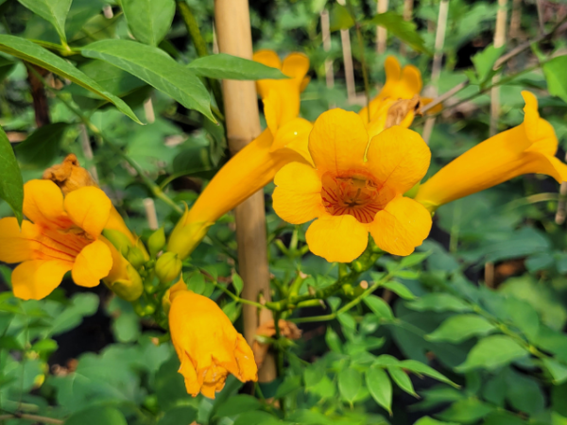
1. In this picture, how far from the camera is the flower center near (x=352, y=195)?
20.5 cm
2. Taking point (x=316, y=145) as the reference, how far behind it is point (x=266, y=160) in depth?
3.0 cm
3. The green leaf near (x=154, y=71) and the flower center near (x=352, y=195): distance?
9.1 cm
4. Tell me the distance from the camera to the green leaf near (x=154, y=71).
15.1 cm
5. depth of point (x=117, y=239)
19.4 cm
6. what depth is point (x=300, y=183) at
16.3 cm
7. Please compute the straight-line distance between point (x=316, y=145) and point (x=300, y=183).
1.3 cm
